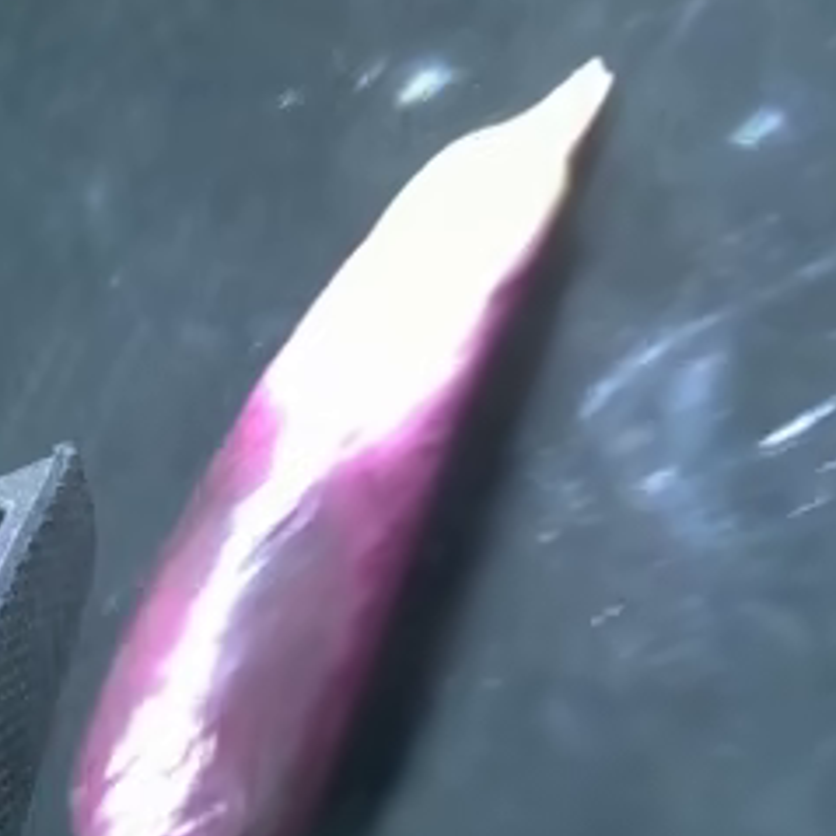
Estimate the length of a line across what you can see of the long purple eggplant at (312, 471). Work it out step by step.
True size ≈ 3.6 cm
Opposite edges: (229, 438), (421, 516)
Apparent size = √((421 − 229)² + (516 − 438)²) = 207 px
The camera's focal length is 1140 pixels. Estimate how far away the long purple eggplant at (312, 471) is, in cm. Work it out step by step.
Distance = focal length × true size ÷ apparent size = 1140 × 3.6 ÷ 207 = 19.8 cm
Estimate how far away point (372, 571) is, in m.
0.19
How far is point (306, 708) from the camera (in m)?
0.19
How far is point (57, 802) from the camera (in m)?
0.23
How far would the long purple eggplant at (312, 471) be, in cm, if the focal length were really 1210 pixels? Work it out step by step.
Distance = focal length × true size ÷ apparent size = 1210 × 3.6 ÷ 207 = 21.0 cm
